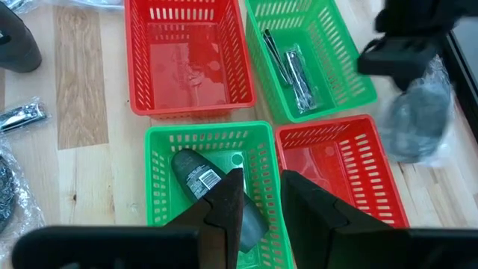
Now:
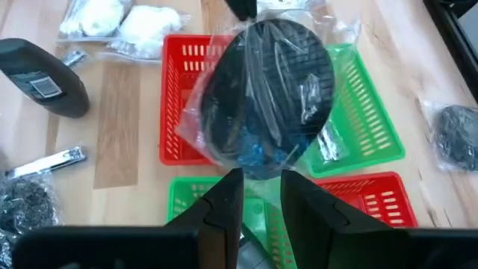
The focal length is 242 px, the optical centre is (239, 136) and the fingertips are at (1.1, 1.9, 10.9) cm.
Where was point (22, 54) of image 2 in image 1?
out of view
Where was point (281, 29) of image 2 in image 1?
out of view
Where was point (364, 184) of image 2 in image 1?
[339, 129]
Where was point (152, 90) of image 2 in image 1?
[116, 41]
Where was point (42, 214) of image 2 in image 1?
[1, 179]
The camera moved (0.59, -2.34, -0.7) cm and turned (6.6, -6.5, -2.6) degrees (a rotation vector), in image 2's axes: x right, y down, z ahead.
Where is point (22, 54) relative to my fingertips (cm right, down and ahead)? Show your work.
In image 1: out of view, so can't triangulate
Depth by eye ≈ 19.4 cm
Right of the camera ≈ -17.6 cm
Down from the camera ≈ -6.6 cm
Offset = (right, down, depth) - fingertips = (-17.6, -6.6, 19.4) - (1.1, 1.9, 10.9) = (-18.7, -8.5, 8.5) cm
Would the fingertips close on that exact spot? no
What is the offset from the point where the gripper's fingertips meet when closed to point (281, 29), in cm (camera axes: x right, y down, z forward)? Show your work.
In image 1: out of view, so can't triangulate
Depth by eye ≈ 11.9 cm
Right of the camera = (x - centre x) * depth / focal length = (281 - 239) * 11.9 / 242 = 2.1 cm
Down from the camera = (y - centre y) * depth / focal length = (29 - 136) * 11.9 / 242 = -5.3 cm
Offset = (right, down, depth) - fingertips = (2.1, -5.3, 11.9) - (1.1, 1.9, 10.9) = (1.0, -7.2, 1.0) cm
Would the fingertips close on that exact spot? no
